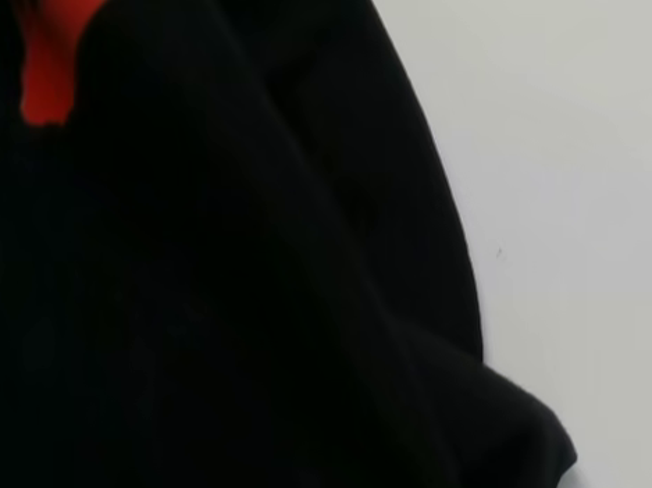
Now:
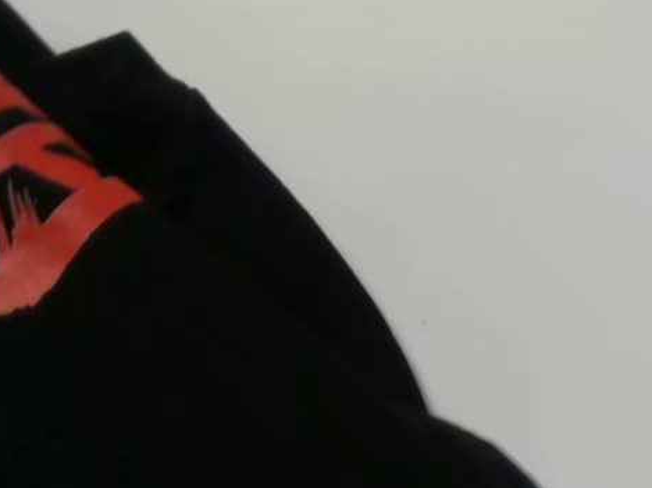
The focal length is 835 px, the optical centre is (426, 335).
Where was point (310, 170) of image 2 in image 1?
[437, 57]
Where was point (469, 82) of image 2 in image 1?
[610, 21]
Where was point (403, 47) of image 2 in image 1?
out of view
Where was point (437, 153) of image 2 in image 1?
[560, 81]
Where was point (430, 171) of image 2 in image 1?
[549, 97]
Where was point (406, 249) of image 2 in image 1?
[506, 166]
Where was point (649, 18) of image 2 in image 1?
out of view
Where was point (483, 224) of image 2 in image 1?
[583, 165]
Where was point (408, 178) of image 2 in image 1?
[526, 96]
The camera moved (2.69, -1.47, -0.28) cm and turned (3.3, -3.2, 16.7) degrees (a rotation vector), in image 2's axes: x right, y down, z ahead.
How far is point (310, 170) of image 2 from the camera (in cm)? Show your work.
Match in image 1: (437, 57)
Lens distortion: small
Without the rotation = (437, 57) rotated by (-3.3, 3.2, -16.7) degrees = (410, 111)
Disparity in x = 410 - 310 = 100 px
Pixels from centre = 410 - 426 = -16 px
Depth = (focal length * move right - pixels from centre * move ahead) / disparity = (835 * 2.69 - (-16) * (-0.28)) / 100 = (2246.15 - 4.48) / 100 = 2241.67 / 100 = 22.4 cm
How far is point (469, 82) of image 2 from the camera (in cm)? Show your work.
Match in image 1: (610, 21)
Lens distortion: small
Without the rotation = (610, 21) rotated by (-3.3, 3.2, -16.7) degrees = (564, 26)
Disparity in x = 564 - 469 = 95 px
Pixels from centre = 564 - 426 = 138 px
Depth = (focal length * move right - pixels from centre * move ahead) / disparity = (835 * 2.69 - 138 * (-0.28)) / 95 = (2246.15 - (-38.64)) / 95 = 2284.79 / 95 = 24.1 cm
